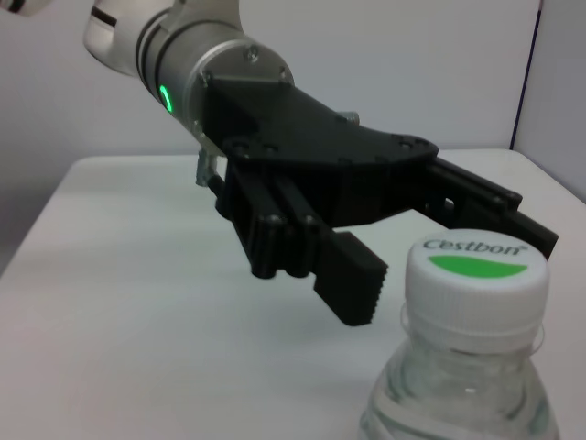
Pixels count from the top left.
What's the depth to the point at column 27, row 190 (millimeters)? A rough figure will do. Reply in plain English.
The range from the camera to the point at column 27, row 190 is 732 mm.
From this vantage point, how far off is the point at column 311, row 40 (millimeters)? A rough figure will do. Reply in plain English.
The camera is separated from the point at column 311, row 40 by 695 mm.
Okay, the point at column 361, row 108 versus the point at column 427, row 219: which one's closer to the camera? Reply in plain English.
Between the point at column 361, row 108 and the point at column 427, row 219, the one more in the foreground is the point at column 427, row 219.
Could you estimate how much farther the point at column 366, row 39 is from the camera than the point at column 375, row 348 (millimeters)? A rough figure will do. Reply in plain English.
Depth-wise, the point at column 366, row 39 exceeds the point at column 375, row 348 by 293 mm.
Roughly how far is the point at column 366, row 39 from the point at column 375, row 348 in the actual scene (millimeters)? A rough figure will do. Reply in plain English.
The point at column 375, row 348 lies at a distance from the point at column 366, row 39 of about 437 mm.
From where this photo was taken, how far away is the point at column 11, row 203 (millimeters)? A rough figure will do. Reply in plain English.
The point at column 11, row 203 has a depth from the camera of 737 mm.
